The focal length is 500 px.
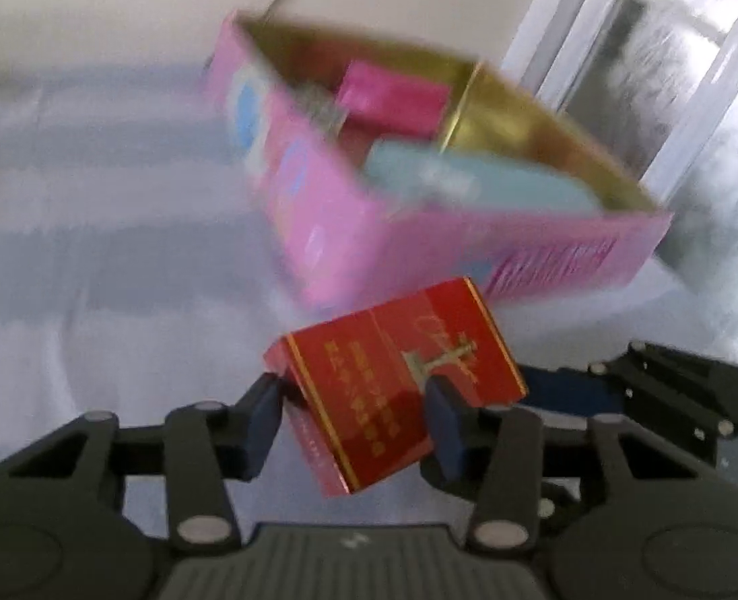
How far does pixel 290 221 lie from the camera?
0.252m

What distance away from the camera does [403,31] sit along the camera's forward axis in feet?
1.758

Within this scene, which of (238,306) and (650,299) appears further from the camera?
(650,299)

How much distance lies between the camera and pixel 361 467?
142 millimetres

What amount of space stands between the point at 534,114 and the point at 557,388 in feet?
1.219

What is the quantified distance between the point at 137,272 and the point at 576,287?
28.5 cm

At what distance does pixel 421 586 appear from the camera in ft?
0.179

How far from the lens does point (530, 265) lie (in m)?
0.286

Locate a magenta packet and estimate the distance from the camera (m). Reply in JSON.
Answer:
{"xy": [391, 99], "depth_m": 0.421}

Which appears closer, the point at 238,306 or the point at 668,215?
the point at 238,306

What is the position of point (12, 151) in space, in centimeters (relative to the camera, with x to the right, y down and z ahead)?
(-22.2, -9.0, 24.6)

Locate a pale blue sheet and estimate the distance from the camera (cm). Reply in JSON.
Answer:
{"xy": [61, 274], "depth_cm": 20.1}

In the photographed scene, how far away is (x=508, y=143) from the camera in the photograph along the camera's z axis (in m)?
0.509

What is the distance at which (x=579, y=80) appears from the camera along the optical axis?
0.632 meters

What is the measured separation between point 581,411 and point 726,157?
0.472 metres

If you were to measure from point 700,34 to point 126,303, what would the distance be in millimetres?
673

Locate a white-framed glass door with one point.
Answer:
(701,37)

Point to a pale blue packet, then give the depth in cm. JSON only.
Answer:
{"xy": [471, 179], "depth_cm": 33.1}

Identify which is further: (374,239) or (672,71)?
(672,71)

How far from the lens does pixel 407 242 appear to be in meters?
0.223

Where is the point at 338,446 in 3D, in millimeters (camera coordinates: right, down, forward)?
(-9, 42, 142)
